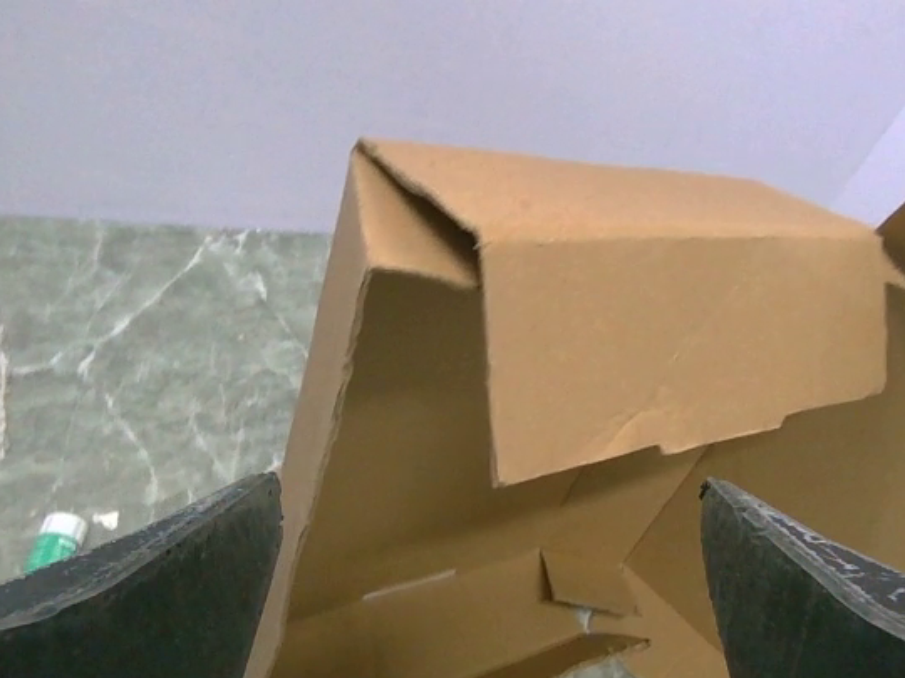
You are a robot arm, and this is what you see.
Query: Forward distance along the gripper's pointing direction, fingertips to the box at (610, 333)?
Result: 54 mm.
